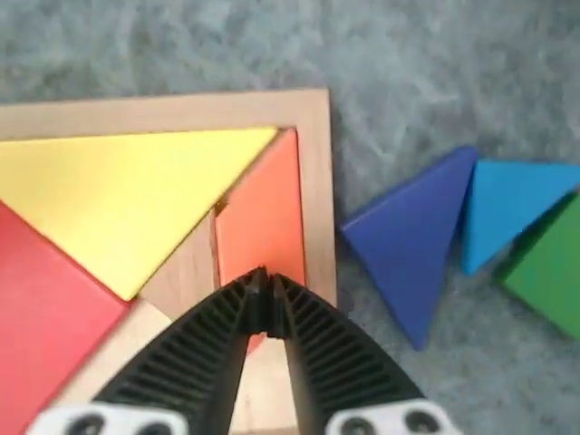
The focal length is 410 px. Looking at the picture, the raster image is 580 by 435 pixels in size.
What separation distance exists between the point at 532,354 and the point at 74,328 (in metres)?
0.149

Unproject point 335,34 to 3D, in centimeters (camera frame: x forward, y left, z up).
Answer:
(12.4, -1.5, 5.3)

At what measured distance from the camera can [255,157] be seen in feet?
0.390

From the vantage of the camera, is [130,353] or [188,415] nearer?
[188,415]

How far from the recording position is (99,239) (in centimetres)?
12.2

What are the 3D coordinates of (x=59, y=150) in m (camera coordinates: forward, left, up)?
(0.119, 0.065, 0.018)

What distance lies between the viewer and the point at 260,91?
0.412 feet

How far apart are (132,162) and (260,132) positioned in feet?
0.125

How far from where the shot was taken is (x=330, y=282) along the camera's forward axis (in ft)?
0.411

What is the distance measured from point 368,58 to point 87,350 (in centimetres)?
12.4

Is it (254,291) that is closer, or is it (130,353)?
(254,291)

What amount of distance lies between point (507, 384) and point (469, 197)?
0.069 m

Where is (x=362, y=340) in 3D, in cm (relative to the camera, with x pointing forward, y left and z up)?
(9.5, -1.8, -2.9)

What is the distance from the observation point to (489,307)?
0.449 ft

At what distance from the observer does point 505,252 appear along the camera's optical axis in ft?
0.439

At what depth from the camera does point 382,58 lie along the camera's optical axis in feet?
0.409

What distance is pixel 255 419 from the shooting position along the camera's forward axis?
0.139 m

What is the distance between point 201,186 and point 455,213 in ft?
0.249

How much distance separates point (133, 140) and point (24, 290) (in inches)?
2.25

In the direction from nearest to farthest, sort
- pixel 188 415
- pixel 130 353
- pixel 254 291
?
pixel 188 415, pixel 254 291, pixel 130 353

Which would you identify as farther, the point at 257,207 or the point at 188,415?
the point at 257,207

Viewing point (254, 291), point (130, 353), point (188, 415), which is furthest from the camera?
point (130, 353)

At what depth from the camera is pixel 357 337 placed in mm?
95
